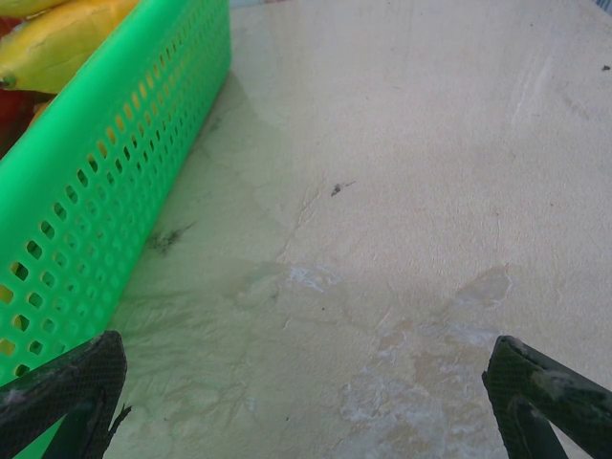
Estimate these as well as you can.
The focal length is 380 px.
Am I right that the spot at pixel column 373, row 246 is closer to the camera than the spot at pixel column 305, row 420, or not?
no
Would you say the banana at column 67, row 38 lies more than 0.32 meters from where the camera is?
no
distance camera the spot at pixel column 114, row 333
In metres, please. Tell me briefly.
About 0.091 meters.
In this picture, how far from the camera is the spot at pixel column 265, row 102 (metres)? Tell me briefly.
About 0.262 meters.
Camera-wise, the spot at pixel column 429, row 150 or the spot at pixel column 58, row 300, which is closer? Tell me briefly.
The spot at pixel column 58, row 300, I think.
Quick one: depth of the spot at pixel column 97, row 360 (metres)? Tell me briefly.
Somewhere near 0.083 meters.
